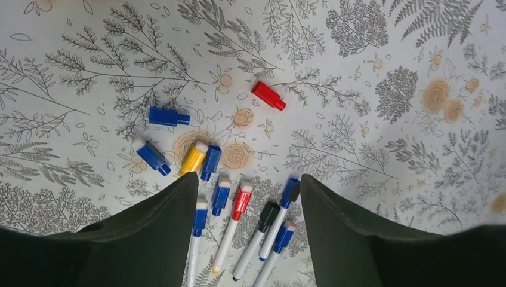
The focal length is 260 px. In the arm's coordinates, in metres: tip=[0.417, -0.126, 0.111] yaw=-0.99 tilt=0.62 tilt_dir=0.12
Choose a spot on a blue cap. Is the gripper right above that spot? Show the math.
Blue cap: pixel (166, 116)
Spot straight below the gripper: (218, 132)
Offset right in the picture ≈ -0.046 m
Offset up in the picture ≈ 0.022 m
Picture right, in the arm's axes = (cos(yaw), sin(yaw)) = (cos(-0.99), sin(-0.99)) = (0.549, -0.836)
Picture up, in the arm's axes = (-sin(yaw), cos(yaw)) = (0.836, 0.549)
Move = offset right × picture right + offset up × picture up = -0.046 × (0.549, -0.836) + 0.022 × (0.836, 0.549) = (-0.007, 0.051) m
New position = tip + move = (0.417, -0.126) + (-0.007, 0.051) = (0.410, -0.075) m
Length of the move = √((-0.007)² + 0.051²) = 0.051 m
Lined up (within 0.02 m)? 0.051 ≥ 0.02, so no
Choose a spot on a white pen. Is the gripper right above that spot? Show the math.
White pen: pixel (290, 194)
Spot straight below the gripper: (218, 132)
Offset right in the picture ≈ 0.072 m
Offset up in the picture ≈ -0.070 m
Picture right, in the arm's axes = (cos(yaw), sin(yaw)) = (cos(-0.99), sin(-0.99)) = (0.549, -0.836)
Picture up, in the arm's axes = (-sin(yaw), cos(yaw)) = (0.836, 0.549)
Move = offset right × picture right + offset up × picture up = 0.072 × (0.549, -0.836) + (-0.070) × (0.836, 0.549) = (-0.019, -0.099) m
New position = tip + move = (0.417, -0.126) + (-0.019, -0.099) = (0.398, -0.225) m
Length of the move = √((-0.019)² + (-0.099)²) = 0.101 m
Lined up (within 0.02 m)? 0.101 ≥ 0.02, so no
